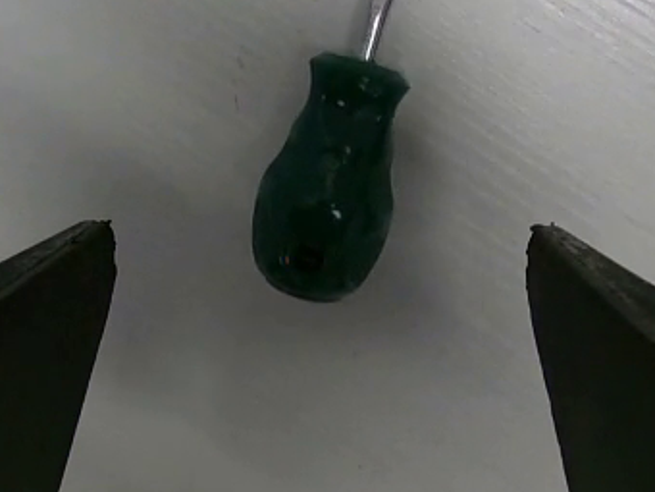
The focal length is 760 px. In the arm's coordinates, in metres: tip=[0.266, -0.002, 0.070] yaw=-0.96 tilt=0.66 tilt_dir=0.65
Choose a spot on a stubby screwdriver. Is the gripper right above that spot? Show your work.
Stubby screwdriver: pixel (334, 184)
Where the gripper would land: (326, 200)
Gap right in the image: about 0.003 m
Gap up in the image: about 0.004 m
Image right, in the arm's axes = (cos(yaw), sin(yaw)) = (cos(-0.96), sin(-0.96)) = (0.574, -0.819)
Image up, in the arm's axes = (-sin(yaw), cos(yaw)) = (0.819, 0.574)
Move = gap right * image right + gap up * image up = 0.003 * (0.574, -0.819) + 0.004 * (0.819, 0.574) = (0.005, 0.000) m
Target = tip + move = (0.266, -0.002) + (0.005, 0.000) = (0.271, -0.002) m
Distance to move = sqrt(0.005^2 + 0.000^2) = 0.005 m
Lined up (within 0.02 m)? 0.005 < 0.02, so yes
